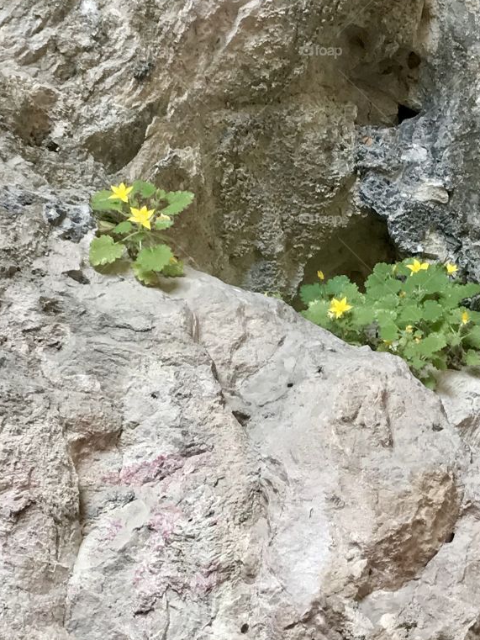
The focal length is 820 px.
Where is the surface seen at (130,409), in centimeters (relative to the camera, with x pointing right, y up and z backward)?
(-31, -26, -237)

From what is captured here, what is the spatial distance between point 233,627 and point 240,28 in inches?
89.1

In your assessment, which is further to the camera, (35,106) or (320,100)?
(320,100)

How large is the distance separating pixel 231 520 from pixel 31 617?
21.9 inches

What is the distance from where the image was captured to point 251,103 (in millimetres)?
3443

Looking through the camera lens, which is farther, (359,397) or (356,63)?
(356,63)

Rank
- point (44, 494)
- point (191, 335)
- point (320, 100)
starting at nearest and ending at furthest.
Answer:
point (44, 494)
point (191, 335)
point (320, 100)

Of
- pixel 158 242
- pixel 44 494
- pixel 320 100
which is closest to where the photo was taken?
pixel 44 494

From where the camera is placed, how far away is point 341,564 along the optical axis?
215cm

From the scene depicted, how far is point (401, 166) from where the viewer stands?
3.61 meters

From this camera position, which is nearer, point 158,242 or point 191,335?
point 191,335

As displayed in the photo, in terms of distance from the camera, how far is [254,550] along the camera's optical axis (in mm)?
2201

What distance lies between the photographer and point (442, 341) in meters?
2.78

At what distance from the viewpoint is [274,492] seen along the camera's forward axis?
7.46ft

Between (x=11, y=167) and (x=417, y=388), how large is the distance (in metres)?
1.51

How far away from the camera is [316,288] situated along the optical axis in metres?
3.25

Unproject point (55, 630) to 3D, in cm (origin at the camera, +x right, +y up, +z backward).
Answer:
(-46, -77, -205)

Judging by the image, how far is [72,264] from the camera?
2658mm

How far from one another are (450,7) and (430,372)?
178 cm

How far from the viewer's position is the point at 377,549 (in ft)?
7.19

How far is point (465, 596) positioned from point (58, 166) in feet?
6.54

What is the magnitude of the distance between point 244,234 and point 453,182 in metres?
0.94

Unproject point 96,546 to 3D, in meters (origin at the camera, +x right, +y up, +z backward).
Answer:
(-0.38, -0.60, -2.19)
